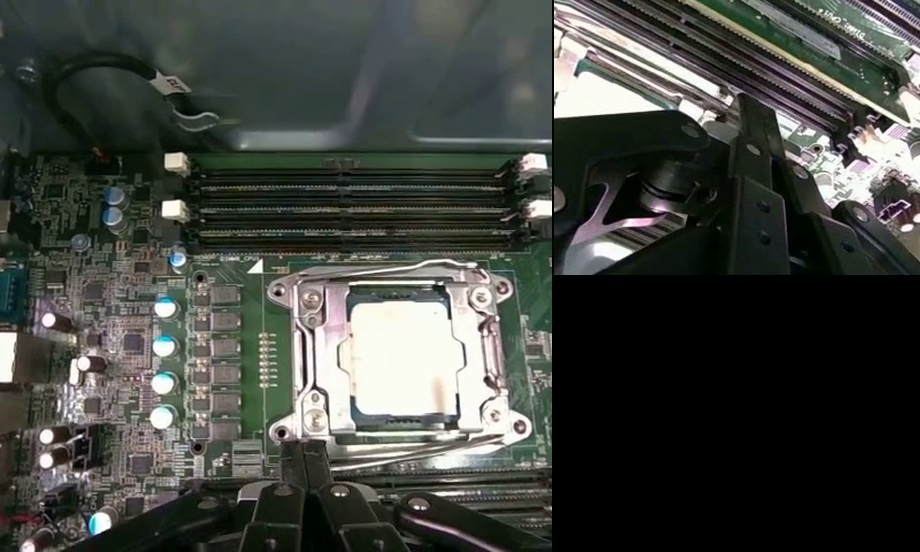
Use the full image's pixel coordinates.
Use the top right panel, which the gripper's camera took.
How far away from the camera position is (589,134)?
93mm

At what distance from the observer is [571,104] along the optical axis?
17.1 cm

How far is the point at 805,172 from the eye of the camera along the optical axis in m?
0.13

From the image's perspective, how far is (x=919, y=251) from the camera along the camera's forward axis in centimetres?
19.3

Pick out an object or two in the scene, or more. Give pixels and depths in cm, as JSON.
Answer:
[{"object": "cpu", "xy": [621, 95], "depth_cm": 16.6}]

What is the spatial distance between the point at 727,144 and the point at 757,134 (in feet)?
0.05

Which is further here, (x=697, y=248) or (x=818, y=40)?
(x=818, y=40)

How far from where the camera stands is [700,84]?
16.5 centimetres

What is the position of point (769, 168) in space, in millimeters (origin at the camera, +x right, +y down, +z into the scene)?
(9, 9, 118)

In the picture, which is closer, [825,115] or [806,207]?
[806,207]

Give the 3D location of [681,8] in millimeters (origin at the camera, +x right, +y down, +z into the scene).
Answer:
(-19, -44, 145)

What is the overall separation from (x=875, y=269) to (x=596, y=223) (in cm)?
7.1

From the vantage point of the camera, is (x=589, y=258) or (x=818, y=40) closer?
(x=818, y=40)

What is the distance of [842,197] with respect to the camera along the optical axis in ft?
0.65

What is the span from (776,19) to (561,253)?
8.9 cm

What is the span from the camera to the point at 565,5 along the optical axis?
149 mm

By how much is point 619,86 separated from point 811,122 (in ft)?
0.25

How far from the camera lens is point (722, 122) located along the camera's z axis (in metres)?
0.15
